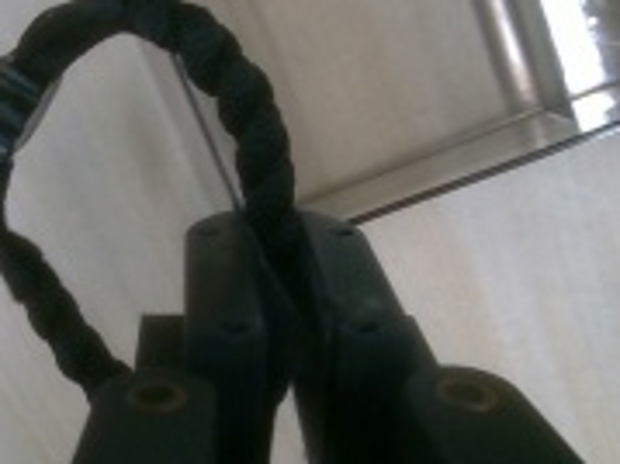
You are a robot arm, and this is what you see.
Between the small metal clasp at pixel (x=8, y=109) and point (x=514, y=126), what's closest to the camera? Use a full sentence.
Between the small metal clasp at pixel (x=8, y=109) and point (x=514, y=126), the one closer to the camera is the small metal clasp at pixel (x=8, y=109).
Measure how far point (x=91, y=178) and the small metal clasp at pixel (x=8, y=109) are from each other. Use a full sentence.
The direct distance between point (x=91, y=178) and the small metal clasp at pixel (x=8, y=109) works out to 0.080 m.
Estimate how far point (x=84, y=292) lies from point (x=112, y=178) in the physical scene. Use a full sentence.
The estimated distance from point (x=84, y=292) to point (x=112, y=178) is 0.029 m.
